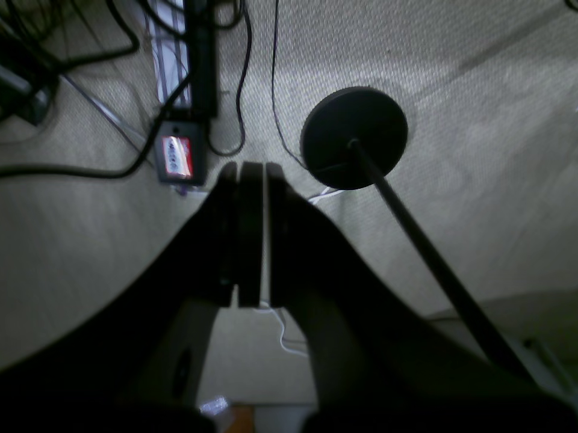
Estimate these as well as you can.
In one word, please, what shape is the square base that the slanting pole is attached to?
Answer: Round
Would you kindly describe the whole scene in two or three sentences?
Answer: The photo looks down at a greyish surface with dark cables and thin wires running across it. A long dark object with a small red patch is at the upper left, and a black disc with a slanting pole is to the right. The dark gripper reaches up into the middle from the bottom edge.
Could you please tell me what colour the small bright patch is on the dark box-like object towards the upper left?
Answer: Mostly red
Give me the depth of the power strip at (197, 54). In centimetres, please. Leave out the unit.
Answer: 55.5
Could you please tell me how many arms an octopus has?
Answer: An octopus has eight arms.
